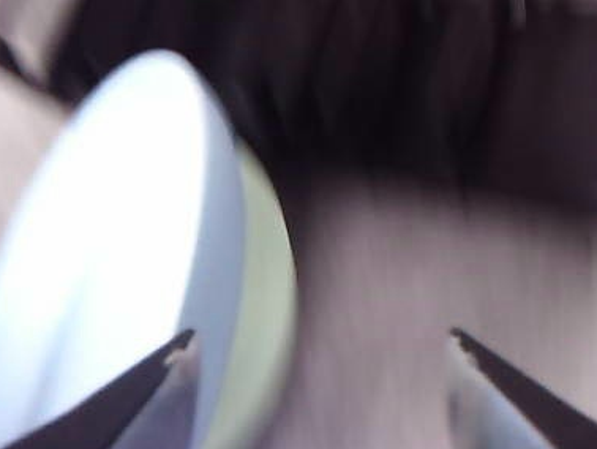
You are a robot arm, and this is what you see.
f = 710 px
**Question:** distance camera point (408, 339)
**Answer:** roughly 34.1 cm

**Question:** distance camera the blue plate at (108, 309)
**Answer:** roughly 28.5 cm

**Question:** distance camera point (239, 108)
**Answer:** roughly 33.7 cm

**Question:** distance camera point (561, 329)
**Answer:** roughly 31.0 cm

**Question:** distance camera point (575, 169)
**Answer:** roughly 32.1 cm

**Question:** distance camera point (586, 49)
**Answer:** roughly 33.5 cm

